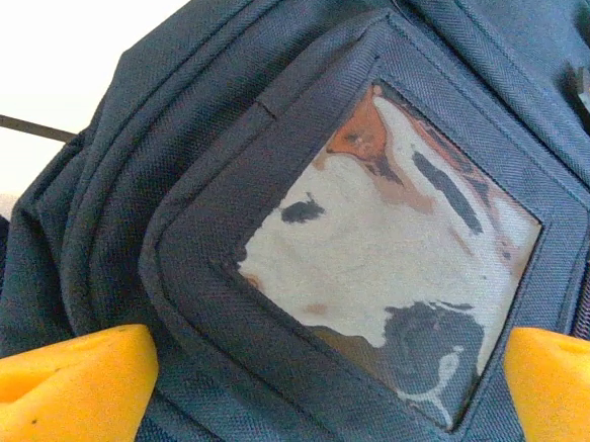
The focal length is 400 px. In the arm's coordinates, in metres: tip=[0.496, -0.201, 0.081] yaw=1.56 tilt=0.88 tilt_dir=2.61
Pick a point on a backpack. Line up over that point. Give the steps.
Backpack: at (351, 171)
Where the gripper would land: (303, 344)
Offset right in the image ≈ 0.016 m
Offset up in the image ≈ 0.051 m
Image right, in the arm's axes = (cos(yaw), sin(yaw)) = (cos(1.56), sin(1.56)) = (0.011, 1.000)
Image up, in the arm's axes = (-sin(yaw), cos(yaw)) = (-1.000, 0.011)
Move = offset right × image right + offset up × image up = 0.016 × (0.011, 1.000) + 0.051 × (-1.000, 0.011) = (-0.051, 0.017) m
Goal = tip + move = (0.496, -0.201) + (-0.051, 0.017) = (0.445, -0.184) m
Length of the move = √((-0.051)² + 0.017²) = 0.054 m
Already lined up (within 0.02 m)? 0.054 ≥ 0.02, so no
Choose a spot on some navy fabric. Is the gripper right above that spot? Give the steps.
Navy fabric: at (217, 75)
Where the gripper would land: (303, 344)
Offset right in the image ≈ -0.027 m
Offset up in the image ≈ 0.074 m
Image right, in the arm's axes = (cos(yaw), sin(yaw)) = (cos(1.56), sin(1.56)) = (0.011, 1.000)
Image up, in the arm's axes = (-sin(yaw), cos(yaw)) = (-1.000, 0.011)
Move = offset right × image right + offset up × image up = -0.027 × (0.011, 1.000) + 0.074 × (-1.000, 0.011) = (-0.074, -0.026) m
Goal = tip + move = (0.496, -0.201) + (-0.074, -0.026) = (0.422, -0.227) m
Length of the move = √((-0.074)² + (-0.026)²) = 0.078 m
Lined up (within 0.02 m)? 0.078 ≥ 0.02, so no
